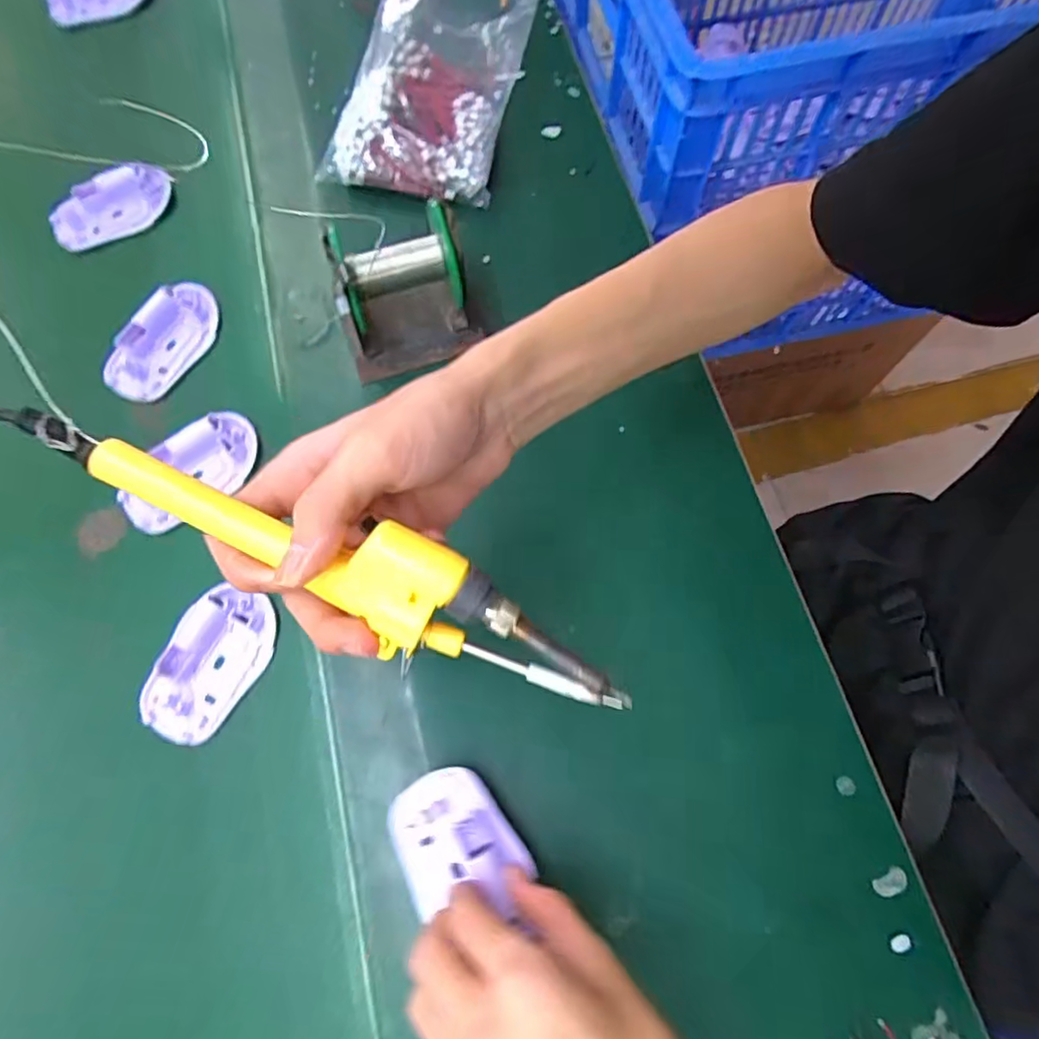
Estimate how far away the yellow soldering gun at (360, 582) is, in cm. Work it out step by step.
Opposite edges: (19, 408), (623, 710)
Real size ≈ 25.4 cm
Size in the image = √((623 - 19)² + (710 - 408)²) = 675 px
Focal length ≈ 610 px
Depth = focal length · real size / size in the image = 610 · 25.4 / 675 = 23.0 cm
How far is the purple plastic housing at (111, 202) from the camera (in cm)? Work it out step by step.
Opposite edges: (49, 224), (173, 185)
Real size ≈ 10.5 cm
Size in the image = √((173 - 49)² + (224 - 185)²) = 130 px
Depth = focal length · real size / size in the image = 610 · 10.5 / 130 = 49.3 cm
